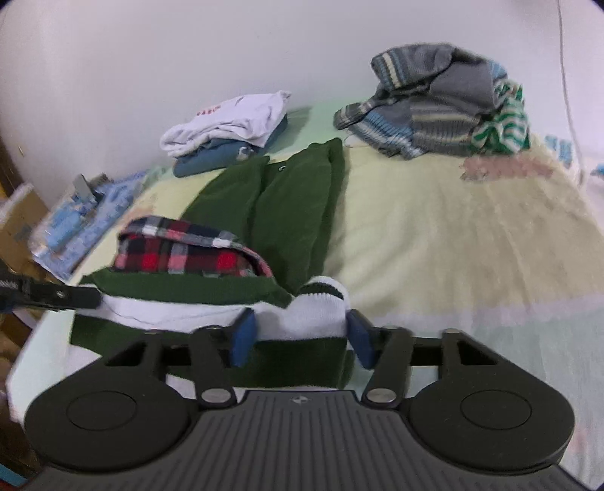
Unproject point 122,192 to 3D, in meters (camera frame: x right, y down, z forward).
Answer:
(-0.519, -0.150, 0.695)

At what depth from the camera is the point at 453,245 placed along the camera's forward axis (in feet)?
0.681

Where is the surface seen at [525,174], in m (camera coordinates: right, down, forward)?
(0.257, -0.079, 0.236)

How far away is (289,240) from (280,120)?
1.190ft

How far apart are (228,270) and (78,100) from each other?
3.607 feet

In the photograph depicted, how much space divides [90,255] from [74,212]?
0.470m

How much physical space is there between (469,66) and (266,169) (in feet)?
1.121

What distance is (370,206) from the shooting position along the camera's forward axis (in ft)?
0.915

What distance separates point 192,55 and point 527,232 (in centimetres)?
76.4

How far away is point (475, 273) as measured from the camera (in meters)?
0.181

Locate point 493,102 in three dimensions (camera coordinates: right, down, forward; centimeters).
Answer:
(24.9, -18.1, 26.3)

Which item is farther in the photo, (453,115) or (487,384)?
(453,115)

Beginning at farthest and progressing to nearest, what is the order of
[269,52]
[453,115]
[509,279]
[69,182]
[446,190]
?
[69,182] > [269,52] > [453,115] > [446,190] > [509,279]

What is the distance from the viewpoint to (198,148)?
490 mm

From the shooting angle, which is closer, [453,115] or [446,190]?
[446,190]

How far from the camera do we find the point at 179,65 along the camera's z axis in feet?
1.916

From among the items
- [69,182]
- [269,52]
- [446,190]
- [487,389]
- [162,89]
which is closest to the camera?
[487,389]

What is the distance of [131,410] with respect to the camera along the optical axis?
0.143 ft

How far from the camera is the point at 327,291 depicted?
14.4cm

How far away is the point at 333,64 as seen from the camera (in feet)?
1.700

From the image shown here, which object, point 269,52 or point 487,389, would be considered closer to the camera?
point 487,389

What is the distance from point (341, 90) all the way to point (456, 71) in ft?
1.045

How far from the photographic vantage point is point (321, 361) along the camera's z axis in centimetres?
12.8
